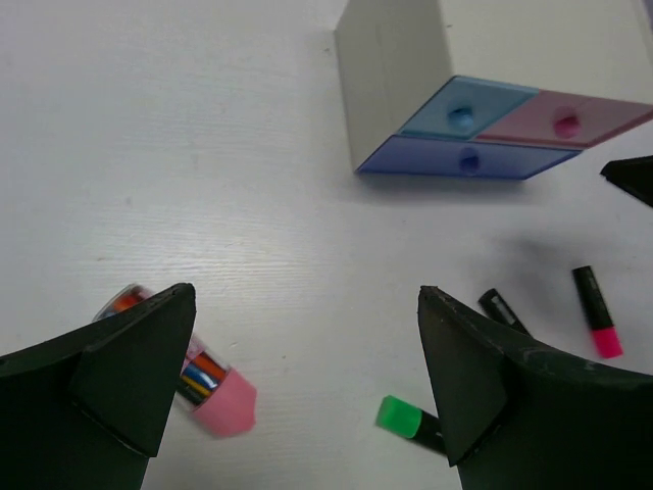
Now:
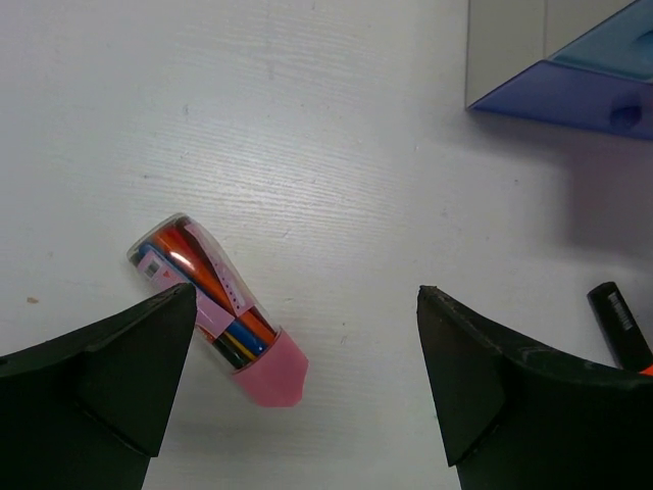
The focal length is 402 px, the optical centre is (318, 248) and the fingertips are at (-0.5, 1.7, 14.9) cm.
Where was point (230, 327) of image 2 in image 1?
[186, 370]
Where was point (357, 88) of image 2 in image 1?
[266, 167]
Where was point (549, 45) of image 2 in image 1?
[395, 123]
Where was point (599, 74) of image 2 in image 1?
[436, 138]
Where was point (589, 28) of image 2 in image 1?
[415, 112]
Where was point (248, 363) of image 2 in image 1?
[204, 399]
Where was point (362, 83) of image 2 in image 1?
[270, 163]
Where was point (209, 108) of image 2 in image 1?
[148, 197]
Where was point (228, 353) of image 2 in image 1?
[186, 394]
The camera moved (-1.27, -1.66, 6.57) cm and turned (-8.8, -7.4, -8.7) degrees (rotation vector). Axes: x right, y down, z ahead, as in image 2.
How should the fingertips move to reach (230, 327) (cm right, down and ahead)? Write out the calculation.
In image 1: (186, 370)
Lens distortion: small
Without the rotation = (186, 370) rotated by (8.8, 7.4, 8.7) degrees = (233, 286)
Disparity in y = 286 - 327 = -41 px
Pixels from centre = 286 - 248 = 38 px
Depth = (focal length * move down - pixels from centre * move ahead) / disparity = (402 * (-1.66) - 38 * 6.57) / (-41) = (-667.32 - 249.66) / (-41) = -916.98 / (-41) = 22.4 cm
Right of the camera = (x - centre x) * depth / focal length = (230 - 318) * 22.4 / 402 = -4.9 cm
Down from the camera = (y - centre y) * depth / focal length = (327 - 248) * 22.4 / 402 = 4.4 cm
From the fingertips = (right, down, depth) - fingertips = (-4.9, 4.4, 22.4) - (-0.5, 1.7, 14.9) = (-4.4, 2.7, 7.5) cm
Between the fingers? no
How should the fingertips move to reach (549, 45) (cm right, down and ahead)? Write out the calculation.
In image 1: (395, 123)
Lens distortion: small
Without the rotation = (395, 123) rotated by (8.8, 7.4, 8.7) degrees = (482, 64)
Disparity in x = 482 - 549 = -67 px
Pixels from centre = 482 - 318 = 164 px
Depth = (focal length * move right - pixels from centre * move ahead) / disparity = (402 * (-1.27) - 164 * 6.57) / (-67) = (-510.54 - 1077.48) / (-67) = -1588.02 / (-67) = 23.7 cm
Right of the camera ≈ 13.8 cm
Down from the camera ≈ -12.2 cm
From the fingertips = (right, down, depth) - fingertips = (13.8, -12.2, 23.7) - (-0.5, 1.7, 14.9) = (14.3, -13.9, 8.8) cm
Between the fingers? no
